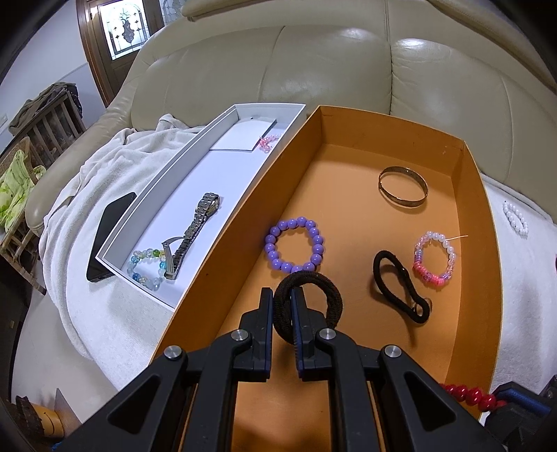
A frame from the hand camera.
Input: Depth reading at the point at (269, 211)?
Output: 18.5 cm
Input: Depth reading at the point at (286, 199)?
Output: 21.1 cm
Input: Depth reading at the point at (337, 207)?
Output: 20.5 cm
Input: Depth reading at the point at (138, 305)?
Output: 17.9 cm
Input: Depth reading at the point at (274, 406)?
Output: 11.8 cm
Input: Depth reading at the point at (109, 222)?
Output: 24.4 cm
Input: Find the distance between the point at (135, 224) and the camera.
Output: 20.8 cm
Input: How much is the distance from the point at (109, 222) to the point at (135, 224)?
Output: 9.3 cm
